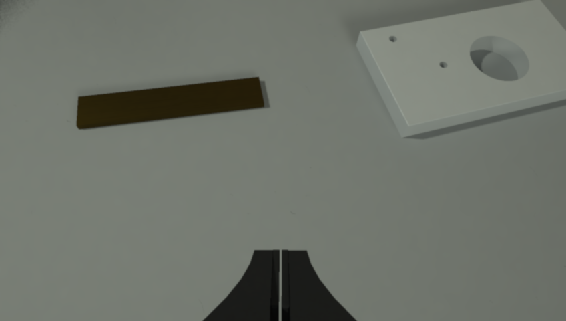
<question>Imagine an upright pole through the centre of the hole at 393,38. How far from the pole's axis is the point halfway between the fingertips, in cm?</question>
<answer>20</answer>
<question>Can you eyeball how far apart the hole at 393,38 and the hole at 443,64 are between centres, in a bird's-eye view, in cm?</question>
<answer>4</answer>
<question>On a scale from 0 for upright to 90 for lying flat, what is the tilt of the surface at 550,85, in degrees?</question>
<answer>90</answer>
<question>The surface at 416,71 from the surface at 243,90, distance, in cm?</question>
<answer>12</answer>
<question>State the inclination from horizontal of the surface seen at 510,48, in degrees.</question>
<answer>90</answer>
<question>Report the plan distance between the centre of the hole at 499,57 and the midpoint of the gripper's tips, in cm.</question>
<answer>23</answer>
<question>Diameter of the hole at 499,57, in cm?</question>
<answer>4</answer>
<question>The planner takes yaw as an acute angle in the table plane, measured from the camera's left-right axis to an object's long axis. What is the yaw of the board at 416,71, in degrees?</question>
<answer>16</answer>
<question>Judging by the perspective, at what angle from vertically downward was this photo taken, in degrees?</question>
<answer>28</answer>
